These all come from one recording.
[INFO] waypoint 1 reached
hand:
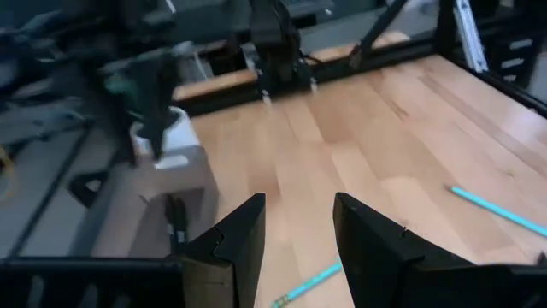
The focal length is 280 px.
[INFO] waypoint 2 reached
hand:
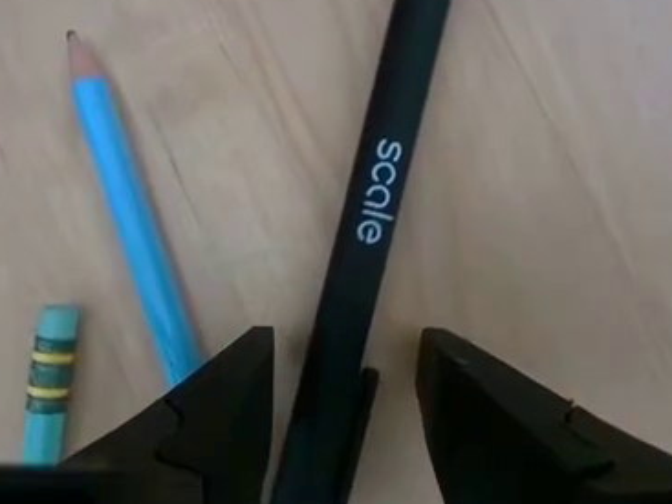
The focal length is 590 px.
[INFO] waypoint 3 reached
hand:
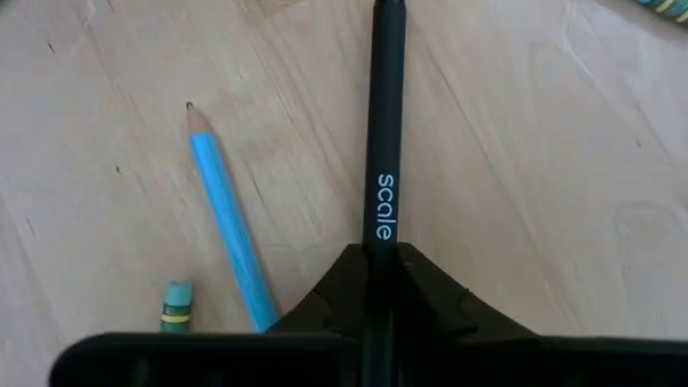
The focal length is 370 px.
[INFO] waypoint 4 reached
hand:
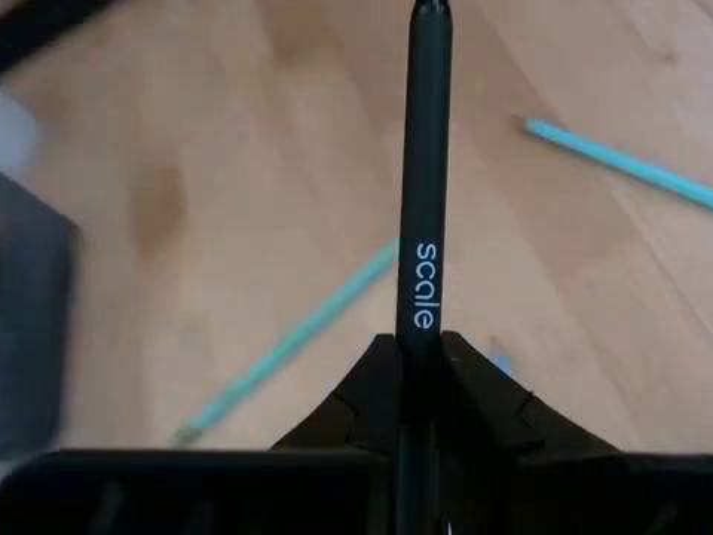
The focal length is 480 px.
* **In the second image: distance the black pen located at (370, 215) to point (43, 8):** 0.081 metres
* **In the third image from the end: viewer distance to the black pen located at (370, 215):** 0.105 metres
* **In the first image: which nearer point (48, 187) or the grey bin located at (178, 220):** The grey bin located at (178, 220)
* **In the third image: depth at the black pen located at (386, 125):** 0.087 metres
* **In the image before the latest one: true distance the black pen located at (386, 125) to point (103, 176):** 0.074 metres
